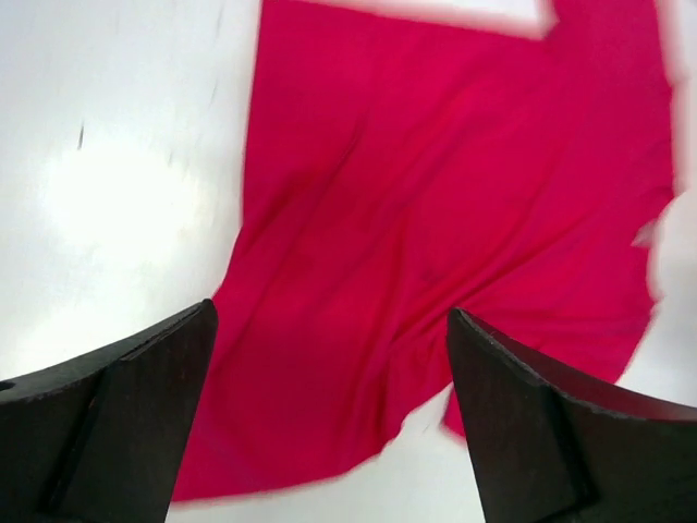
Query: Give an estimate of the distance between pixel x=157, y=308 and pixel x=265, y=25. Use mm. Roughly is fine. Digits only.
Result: 252
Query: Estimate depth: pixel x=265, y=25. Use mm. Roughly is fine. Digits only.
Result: 359
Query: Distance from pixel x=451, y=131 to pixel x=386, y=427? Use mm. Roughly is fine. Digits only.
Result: 294
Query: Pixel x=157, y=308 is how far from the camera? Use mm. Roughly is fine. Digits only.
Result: 333
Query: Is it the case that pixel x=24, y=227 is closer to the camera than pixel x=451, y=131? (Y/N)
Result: Y
